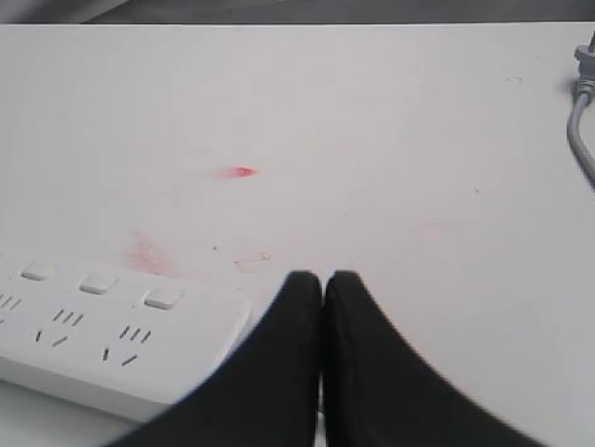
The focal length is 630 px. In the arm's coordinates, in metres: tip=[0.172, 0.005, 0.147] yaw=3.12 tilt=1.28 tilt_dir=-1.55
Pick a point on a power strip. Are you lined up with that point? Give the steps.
Power strip: pixel (116, 340)
Going straight down, the gripper lands: below the image
Gap right in the image ≈ -0.116 m
Gap up in the image ≈ 0.124 m
Image right, in the arm's axes = (cos(yaw), sin(yaw)) = (cos(3.12), sin(3.12)) = (-1.000, 0.022)
Image up, in the arm's axes = (-sin(yaw), cos(yaw)) = (-0.022, -1.000)
Move = gap right × image right + gap up × image up = -0.116 × (-1.000, 0.022) + 0.124 × (-0.022, -1.000) = (0.113, -0.127) m
Goal = tip + move = (0.172, 0.005) + (0.113, -0.127) = (0.285, -0.122) m
Distance to move = √(0.113² + (-0.127)²) = 0.170 m
Lined up (within 0.02 m)? 0.170 ≥ 0.02, so no
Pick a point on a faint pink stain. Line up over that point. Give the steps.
Faint pink stain: pixel (148, 256)
Going straight down, the gripper lands: below the image
Gap right in the image ≈ -0.129 m
Gap up in the image ≈ 0.216 m
Image right, in the arm's axes = (cos(yaw), sin(yaw)) = (cos(3.12), sin(3.12)) = (-1.000, 0.022)
Image up, in the arm's axes = (-sin(yaw), cos(yaw)) = (-0.022, -1.000)
Move = gap right × image right + gap up × image up = -0.129 × (-1.000, 0.022) + 0.216 × (-0.022, -1.000) = (0.124, -0.219) m
Goal = tip + move = (0.172, 0.005) + (0.124, -0.219) = (0.296, -0.214) m
Distance to move = √(0.124² + (-0.219)²) = 0.252 m
Lined up already (within 0.02 m)? 0.252 ≥ 0.02, so no
